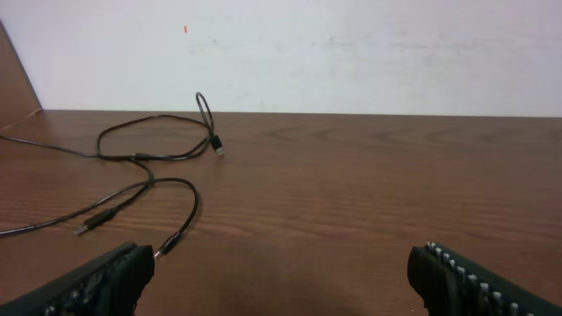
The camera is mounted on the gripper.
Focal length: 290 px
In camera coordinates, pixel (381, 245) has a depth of 31.0 cm.
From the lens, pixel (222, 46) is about 55.2 cm away.
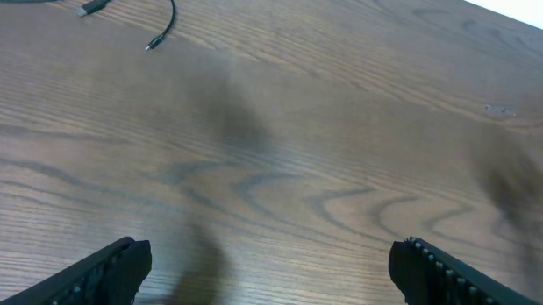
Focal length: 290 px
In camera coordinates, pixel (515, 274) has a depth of 45.8 cm.
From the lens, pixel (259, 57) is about 47.2 cm away.
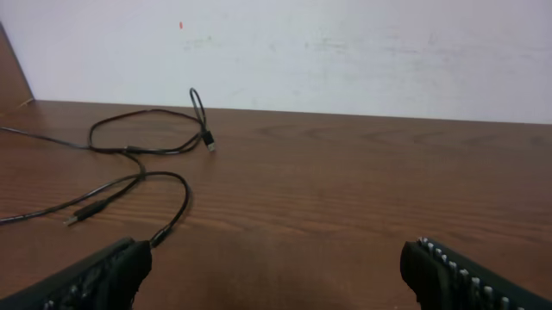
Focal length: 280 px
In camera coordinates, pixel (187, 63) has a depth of 57.0 cm.
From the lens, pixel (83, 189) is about 36.6 cm away.
